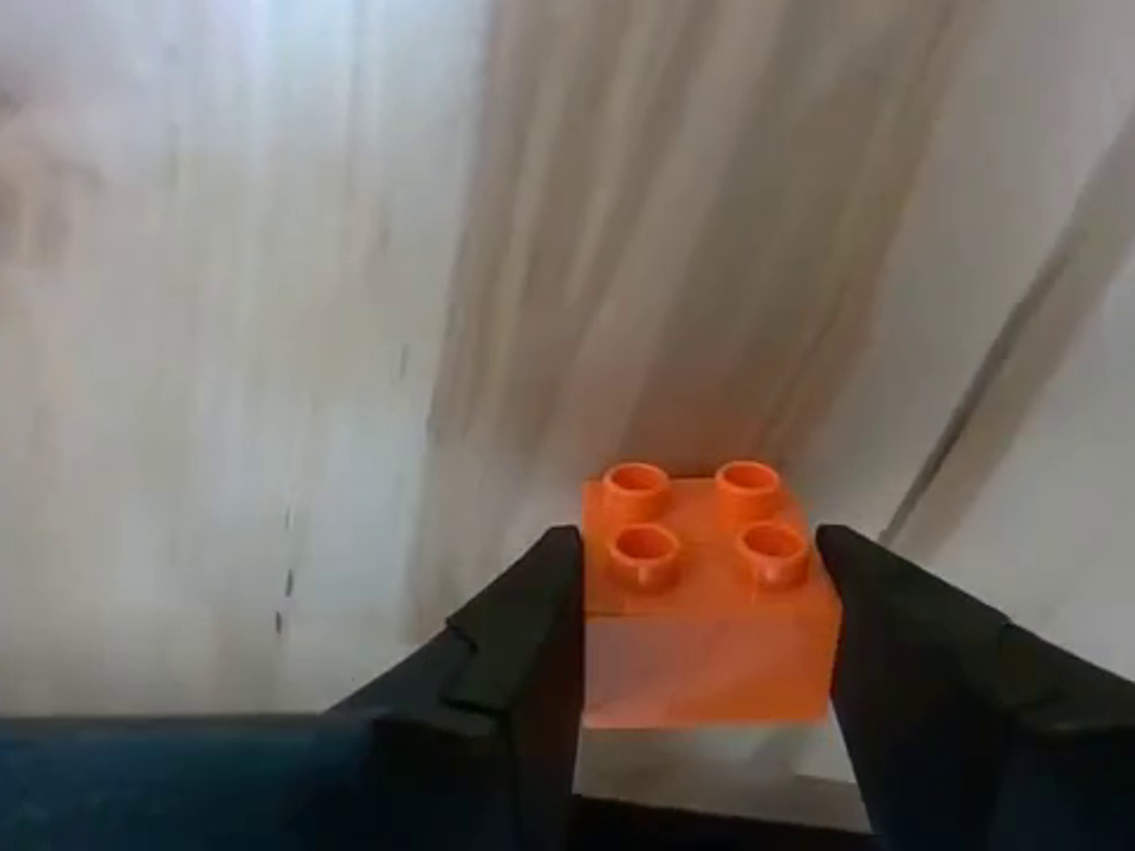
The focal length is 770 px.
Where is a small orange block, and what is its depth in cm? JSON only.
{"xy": [710, 603], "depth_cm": 9.1}
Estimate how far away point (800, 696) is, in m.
0.095
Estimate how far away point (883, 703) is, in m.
0.081
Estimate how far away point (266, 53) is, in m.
0.088
